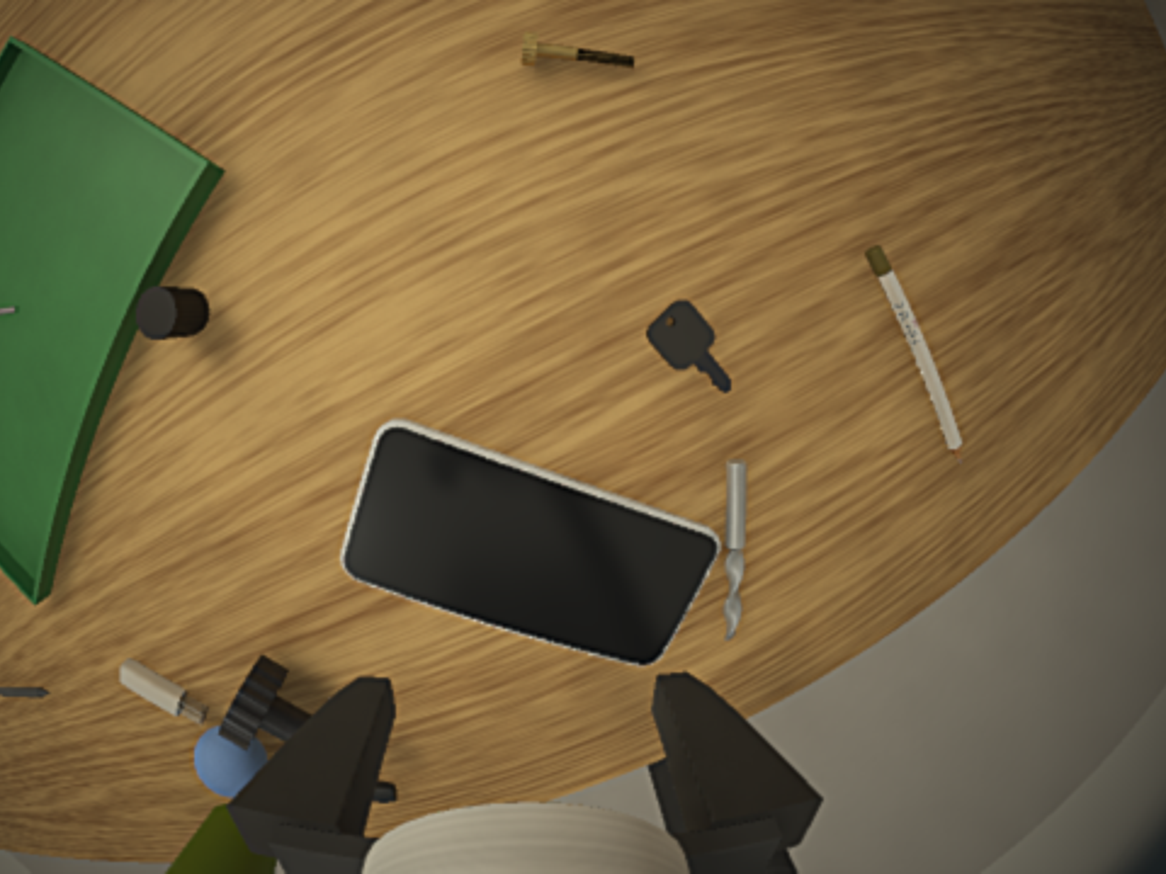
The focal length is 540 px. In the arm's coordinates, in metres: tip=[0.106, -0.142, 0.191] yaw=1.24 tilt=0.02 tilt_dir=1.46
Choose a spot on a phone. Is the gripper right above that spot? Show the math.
Phone: at (523, 547)
Where the gripper would land: (516, 545)
Gap right in the image ≈ 0.003 m
Gap up in the image ≈ -0.001 m
Image right, in the arm's axes = (cos(yaw), sin(yaw)) = (cos(1.24), sin(1.24)) = (0.325, 0.946)
Image up, in the arm's axes = (-sin(yaw), cos(yaw)) = (-0.946, 0.325)
Move = gap right * image right + gap up * image up = 0.003 * (0.325, 0.946) + (-0.001) * (-0.946, 0.325) = (0.002, 0.003) m
Target = tip + move = (0.106, -0.142) + (0.002, 0.003) = (0.108, -0.139) m
Length of the move = sqrt(0.002^2 + 0.003^2) = 0.004 m
Lined up (within 0.02 m)? 0.004 < 0.02, so yes
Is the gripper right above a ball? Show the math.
Ball: at (227, 763)
Where the gripper would land: (516, 545)
Gap right in the image ≈ -0.151 m
Gap up in the image ≈ -0.118 m
Image right, in the arm's axes = (cos(yaw), sin(yaw)) = (cos(1.24), sin(1.24)) = (0.325, 0.946)
Image up, in the arm's axes = (-sin(yaw), cos(yaw)) = (-0.946, 0.325)
Move = gap right * image right + gap up * image up = -0.151 * (0.325, 0.946) + (-0.118) * (-0.946, 0.325) = (0.063, -0.181) m
Target = tip + move = (0.106, -0.142) + (0.063, -0.181) = (0.169, -0.323) m
Length of the move = sqrt(0.063^2 + (-0.181)^2) = 0.192 m
Lined up (within 0.02 m)? 0.192 >= 0.02, so no
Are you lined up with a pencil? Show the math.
Pencil: at (917, 345)
Where the gripper would land: (516, 545)
Gap right in the image ≈ 0.188 m
Gap up in the image ≈ 0.086 m
Image right, in the arm's axes = (cos(yaw), sin(yaw)) = (cos(1.24), sin(1.24)) = (0.325, 0.946)
Image up, in the arm's axes = (-sin(yaw), cos(yaw)) = (-0.946, 0.325)
Move = gap right * image right + gap up * image up = 0.188 * (0.325, 0.946) + 0.086 * (-0.946, 0.325) = (-0.020, 0.206) m
Target = tip + move = (0.106, -0.142) + (-0.020, 0.206) = (0.086, 0.064) m
Length of the move = sqrt((-0.020)^2 + 0.206^2) = 0.207 m
Lined up (within 0.02 m)? 0.207 >= 0.02, so no
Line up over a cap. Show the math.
Cap: at (171, 311)
Where the gripper would land: (516, 545)
Gap right in the image ≈ -0.132 m
Gap up in the image ≈ 0.101 m
Image right, in the arm's axes = (cos(yaw), sin(yaw)) = (cos(1.24), sin(1.24)) = (0.325, 0.946)
Image up, in the arm's axes = (-sin(yaw), cos(yaw)) = (-0.946, 0.325)
Move = gap right * image right + gap up * image up = -0.132 * (0.325, 0.946) + 0.101 * (-0.946, 0.325) = (-0.138, -0.092) m
Target = tip + move = (0.106, -0.142) + (-0.138, -0.092) = (-0.032, -0.234) m
Length of the move = sqrt((-0.138)^2 + (-0.092)^2) = 0.166 m
Lined up before the move (within 0.02 m)? 0.166 >= 0.02, so no
